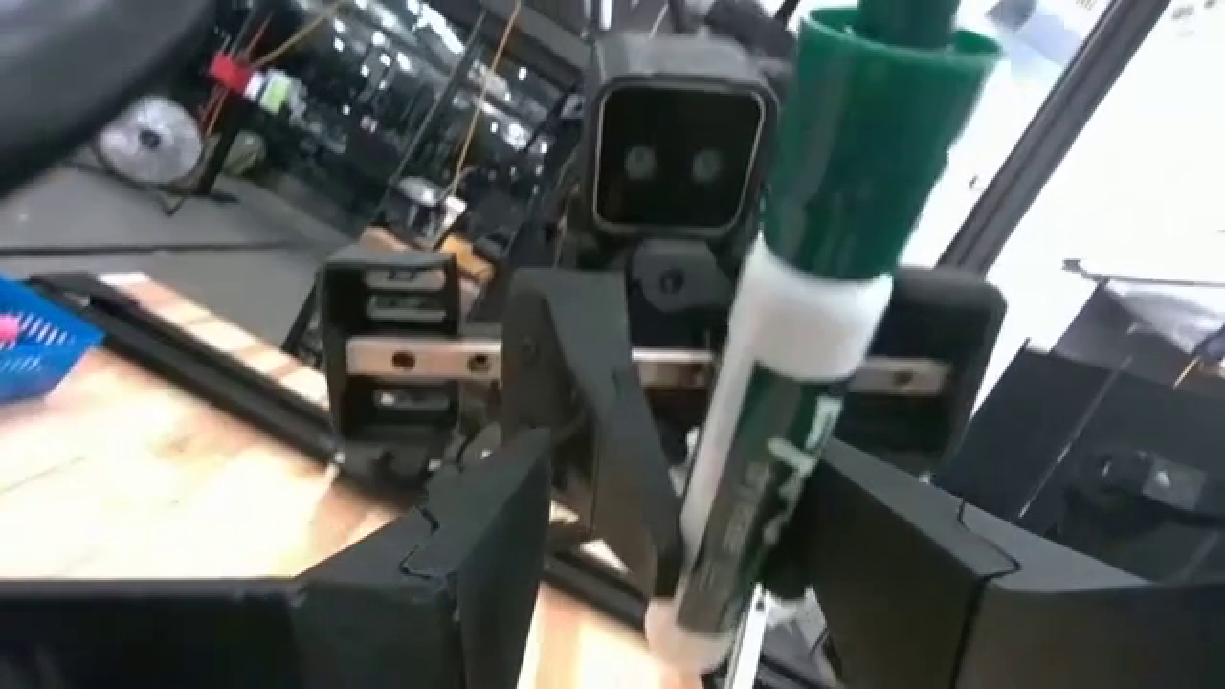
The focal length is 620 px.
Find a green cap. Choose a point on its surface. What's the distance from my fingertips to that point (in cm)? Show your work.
Where the fingertips would meet: at (674, 458), depth ≈ 11.0 cm
Green cap: at (883, 98), depth ≈ 5.6 cm
Ahead = object depth - fingertip depth = 5.6 - 11.0 = -5.4 cm
Right of the fingertips ≈ 1.4 cm
Down from the fingertips ≈ -4.2 cm
Straight-line distance = √(ahead² + right² + down²) = √((-5.4)² + 1.4² + (-4.2)²) = 7.0 cm
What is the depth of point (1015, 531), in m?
0.07
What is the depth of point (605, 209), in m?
0.18
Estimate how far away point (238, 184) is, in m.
4.09
